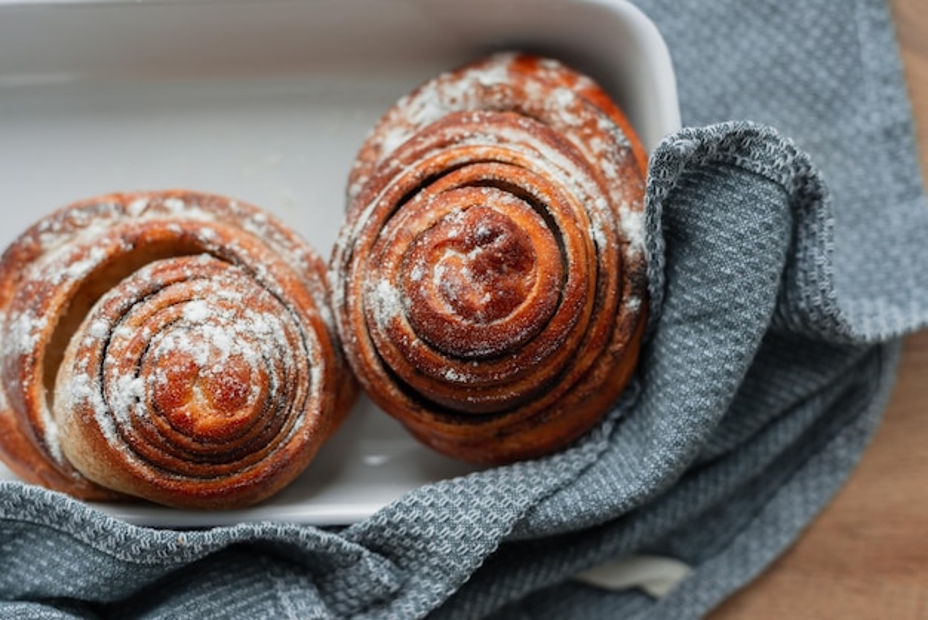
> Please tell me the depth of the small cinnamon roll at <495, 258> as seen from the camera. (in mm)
474 mm
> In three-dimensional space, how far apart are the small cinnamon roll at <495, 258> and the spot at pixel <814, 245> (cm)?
9.3 cm
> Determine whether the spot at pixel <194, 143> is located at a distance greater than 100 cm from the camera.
No
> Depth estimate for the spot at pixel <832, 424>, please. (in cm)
55.5 cm
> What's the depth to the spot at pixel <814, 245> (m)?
0.507 m
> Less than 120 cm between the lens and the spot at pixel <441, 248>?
Yes
